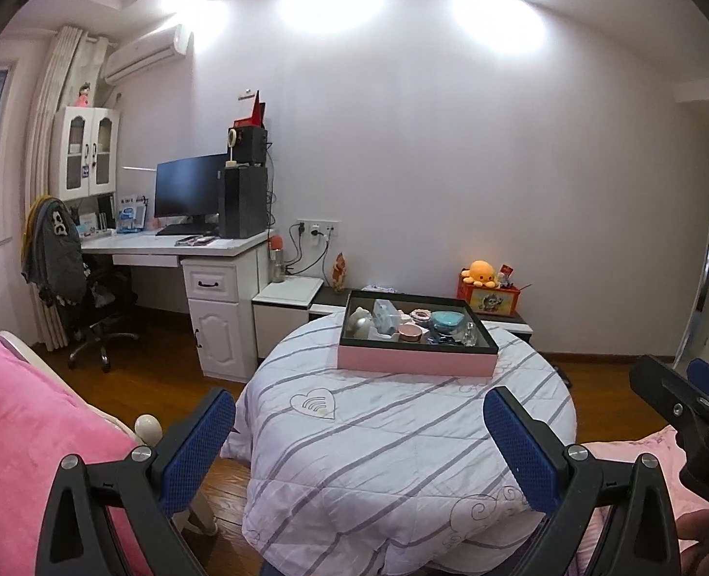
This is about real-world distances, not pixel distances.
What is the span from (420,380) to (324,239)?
135.3cm

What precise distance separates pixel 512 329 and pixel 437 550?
1.36m

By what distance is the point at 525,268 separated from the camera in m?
1.66

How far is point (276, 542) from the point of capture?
0.896 feet

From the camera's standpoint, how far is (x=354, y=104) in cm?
145.7

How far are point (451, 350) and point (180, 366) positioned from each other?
1.66m

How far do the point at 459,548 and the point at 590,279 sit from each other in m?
2.07

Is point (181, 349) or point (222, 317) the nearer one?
point (222, 317)

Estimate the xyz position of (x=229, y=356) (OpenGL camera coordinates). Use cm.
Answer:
(-64.8, -34.7, -142.5)

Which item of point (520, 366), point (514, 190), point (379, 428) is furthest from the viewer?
point (514, 190)

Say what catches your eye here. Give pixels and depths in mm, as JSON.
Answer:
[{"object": "quilt-covered round table", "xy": [388, 450], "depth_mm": 329}]

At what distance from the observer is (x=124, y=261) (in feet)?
4.25

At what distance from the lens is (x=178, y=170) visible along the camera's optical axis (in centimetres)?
151.0

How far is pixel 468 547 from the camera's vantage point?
0.25 m

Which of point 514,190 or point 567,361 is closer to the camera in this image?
point 514,190

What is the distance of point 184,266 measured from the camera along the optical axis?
49.90 inches

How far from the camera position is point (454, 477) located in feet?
0.93

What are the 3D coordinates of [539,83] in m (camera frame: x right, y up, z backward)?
(1.144, 1.297, -1.276)
